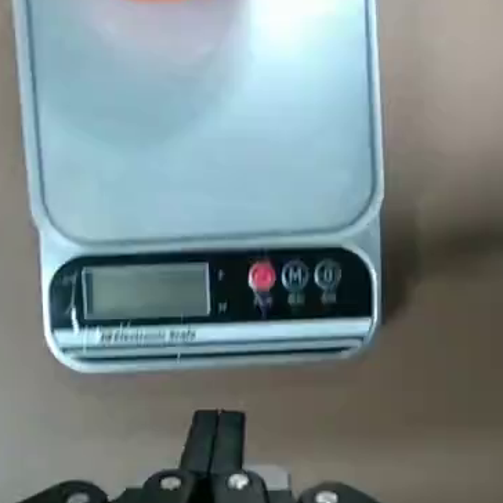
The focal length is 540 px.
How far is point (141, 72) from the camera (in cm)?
21.7
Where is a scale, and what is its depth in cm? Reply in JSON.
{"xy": [202, 130], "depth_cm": 22.1}
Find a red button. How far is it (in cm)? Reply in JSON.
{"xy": [261, 278], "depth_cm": 24.1}
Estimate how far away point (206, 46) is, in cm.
21.9
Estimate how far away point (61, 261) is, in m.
0.235
